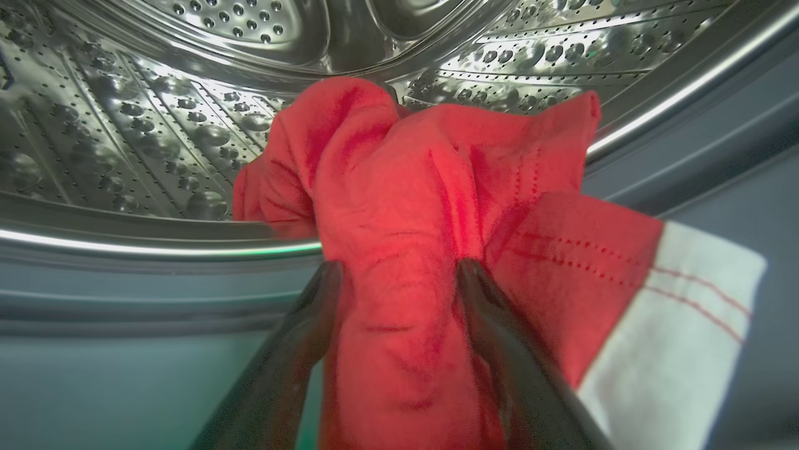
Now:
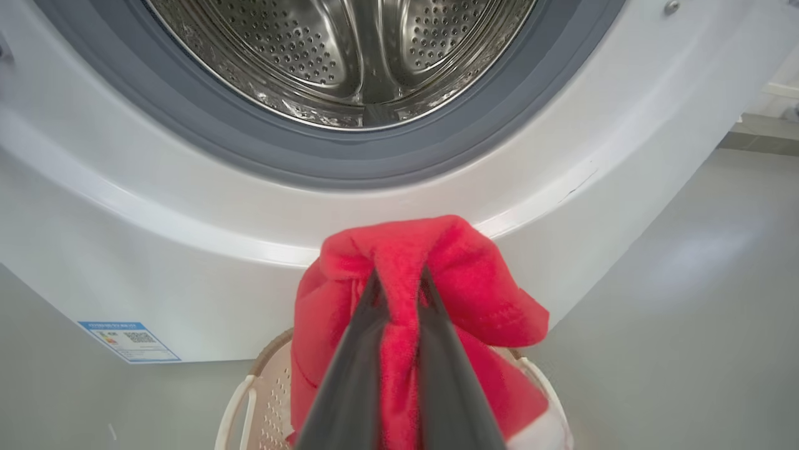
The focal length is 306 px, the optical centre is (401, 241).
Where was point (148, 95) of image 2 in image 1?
out of view
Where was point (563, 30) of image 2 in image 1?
out of view
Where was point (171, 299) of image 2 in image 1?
out of view
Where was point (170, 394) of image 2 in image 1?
out of view
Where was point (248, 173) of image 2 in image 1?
out of view
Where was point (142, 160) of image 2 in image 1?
out of view
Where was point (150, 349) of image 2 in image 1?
out of view
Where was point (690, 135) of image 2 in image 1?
out of view
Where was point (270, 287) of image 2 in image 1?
out of view
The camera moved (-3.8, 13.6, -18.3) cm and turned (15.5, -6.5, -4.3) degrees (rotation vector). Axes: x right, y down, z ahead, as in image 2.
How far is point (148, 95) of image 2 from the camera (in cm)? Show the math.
Same point in image 1: out of view, so can't triangulate
Depth ≈ 18.3 cm
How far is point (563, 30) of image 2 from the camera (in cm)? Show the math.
Same point in image 1: out of view, so can't triangulate
Depth ≈ 18.3 cm
